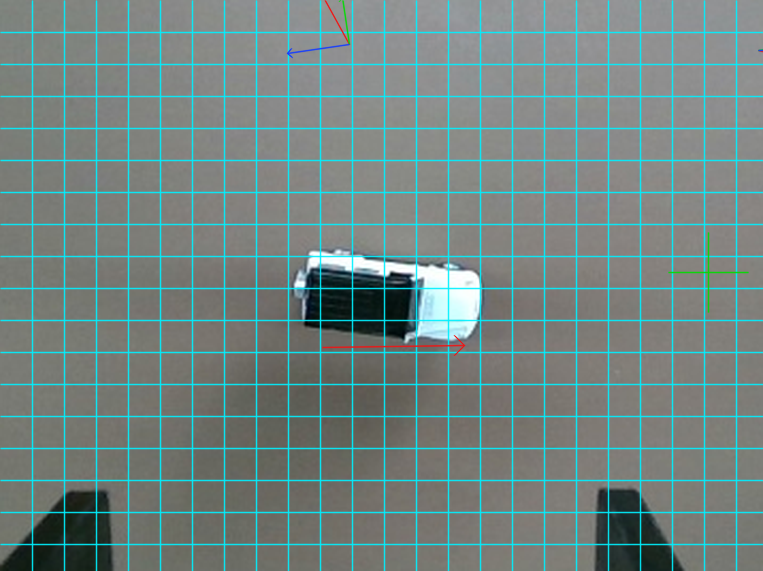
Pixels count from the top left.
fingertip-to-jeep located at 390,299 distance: 39.9 cm
